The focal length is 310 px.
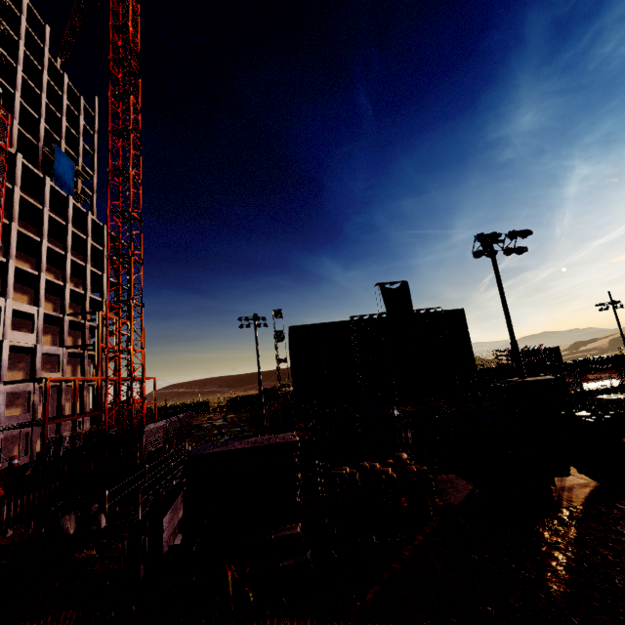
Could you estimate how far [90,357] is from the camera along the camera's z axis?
1828 inches

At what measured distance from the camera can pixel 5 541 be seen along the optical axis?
18.7 m

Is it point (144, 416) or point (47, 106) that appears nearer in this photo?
point (144, 416)

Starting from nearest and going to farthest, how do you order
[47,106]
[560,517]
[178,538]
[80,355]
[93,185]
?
[560,517] < [178,538] < [80,355] < [47,106] < [93,185]

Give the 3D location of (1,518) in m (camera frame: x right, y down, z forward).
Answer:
(-18.97, 12.54, 19.06)

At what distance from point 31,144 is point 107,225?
72.6 ft

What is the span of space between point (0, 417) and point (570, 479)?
41528 mm

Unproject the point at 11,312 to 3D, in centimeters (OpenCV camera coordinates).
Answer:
(-2934, -5, 3044)

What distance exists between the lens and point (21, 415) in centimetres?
3048

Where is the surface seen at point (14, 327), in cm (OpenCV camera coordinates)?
(-3368, 171, 3528)

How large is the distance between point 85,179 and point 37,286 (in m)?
24.9

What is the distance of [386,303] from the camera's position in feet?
132

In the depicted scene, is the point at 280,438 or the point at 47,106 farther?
the point at 47,106

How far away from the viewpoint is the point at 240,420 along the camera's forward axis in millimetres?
44188

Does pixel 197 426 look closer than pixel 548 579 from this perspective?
No

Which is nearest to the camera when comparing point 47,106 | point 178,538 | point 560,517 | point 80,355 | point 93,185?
point 560,517

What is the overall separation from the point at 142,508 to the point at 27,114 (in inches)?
2118

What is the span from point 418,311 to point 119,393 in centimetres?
3657

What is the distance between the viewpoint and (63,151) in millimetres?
46812

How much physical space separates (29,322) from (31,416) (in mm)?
12327

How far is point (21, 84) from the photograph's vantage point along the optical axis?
41750mm

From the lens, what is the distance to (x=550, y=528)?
9.41 meters

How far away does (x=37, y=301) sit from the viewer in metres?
33.9
